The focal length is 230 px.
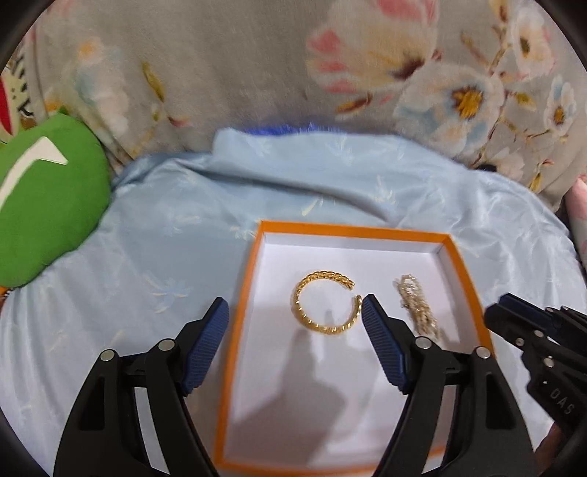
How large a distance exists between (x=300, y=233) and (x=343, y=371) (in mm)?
131

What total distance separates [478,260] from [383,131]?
237 mm

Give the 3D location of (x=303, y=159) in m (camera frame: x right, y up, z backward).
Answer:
(0.013, 0.099, -0.272)

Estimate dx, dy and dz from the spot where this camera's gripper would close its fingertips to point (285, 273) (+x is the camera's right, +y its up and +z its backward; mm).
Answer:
(-7, 2, -77)

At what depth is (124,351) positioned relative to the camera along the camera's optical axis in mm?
136

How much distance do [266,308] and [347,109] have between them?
282 millimetres

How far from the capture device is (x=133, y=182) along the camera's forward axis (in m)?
0.322

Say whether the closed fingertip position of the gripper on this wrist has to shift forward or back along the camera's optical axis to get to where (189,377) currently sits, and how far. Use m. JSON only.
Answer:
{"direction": "back", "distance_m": 0.068}

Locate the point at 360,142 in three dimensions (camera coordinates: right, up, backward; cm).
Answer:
(9.3, 13.4, -28.8)

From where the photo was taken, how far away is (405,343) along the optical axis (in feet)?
0.243

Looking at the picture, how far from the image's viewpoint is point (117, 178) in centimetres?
31.7

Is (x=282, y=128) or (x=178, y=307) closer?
(x=178, y=307)

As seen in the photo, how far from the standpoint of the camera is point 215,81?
0.238 m

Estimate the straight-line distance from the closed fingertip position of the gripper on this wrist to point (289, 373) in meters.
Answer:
0.065

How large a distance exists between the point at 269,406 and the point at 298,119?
34.0 centimetres

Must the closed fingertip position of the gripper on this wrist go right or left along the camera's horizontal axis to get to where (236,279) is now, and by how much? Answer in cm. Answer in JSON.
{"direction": "left", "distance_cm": 5.3}

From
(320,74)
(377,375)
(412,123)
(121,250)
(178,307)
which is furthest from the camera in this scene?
(412,123)

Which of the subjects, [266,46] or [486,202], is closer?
[266,46]

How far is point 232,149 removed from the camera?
26.6cm

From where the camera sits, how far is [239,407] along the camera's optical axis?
0.399ft

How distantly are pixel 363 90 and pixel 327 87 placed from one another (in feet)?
0.163

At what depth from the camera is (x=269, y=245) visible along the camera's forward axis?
9.00 inches

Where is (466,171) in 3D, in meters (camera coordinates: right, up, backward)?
(0.278, 0.107, -0.273)

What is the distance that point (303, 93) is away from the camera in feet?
0.872

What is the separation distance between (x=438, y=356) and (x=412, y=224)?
215 millimetres

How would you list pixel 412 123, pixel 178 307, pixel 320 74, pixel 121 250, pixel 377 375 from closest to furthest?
1. pixel 377 375
2. pixel 178 307
3. pixel 121 250
4. pixel 320 74
5. pixel 412 123

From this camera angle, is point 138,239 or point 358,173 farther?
point 358,173
